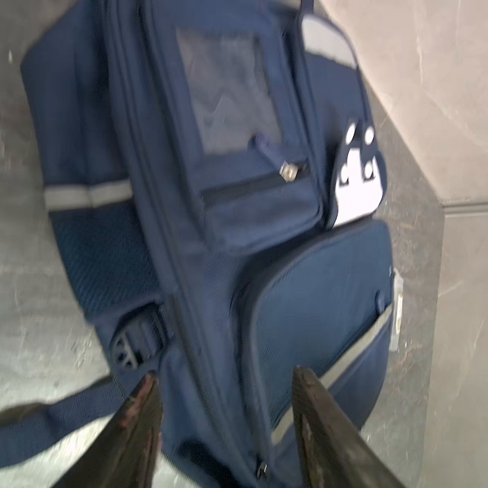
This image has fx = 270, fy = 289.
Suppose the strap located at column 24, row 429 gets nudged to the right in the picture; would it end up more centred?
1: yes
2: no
1
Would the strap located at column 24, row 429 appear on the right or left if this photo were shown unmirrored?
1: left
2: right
1
